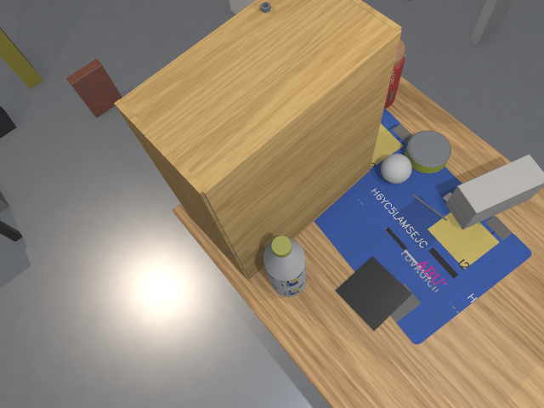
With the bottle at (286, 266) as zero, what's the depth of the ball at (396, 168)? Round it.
Approximately 17 centimetres.
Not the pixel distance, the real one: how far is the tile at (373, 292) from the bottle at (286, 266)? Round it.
Approximately 22 centimetres.
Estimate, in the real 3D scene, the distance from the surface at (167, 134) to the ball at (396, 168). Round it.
Approximately 48 centimetres.
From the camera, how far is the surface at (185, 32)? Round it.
Approximately 227 centimetres.
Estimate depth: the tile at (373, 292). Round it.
Approximately 82 centimetres.
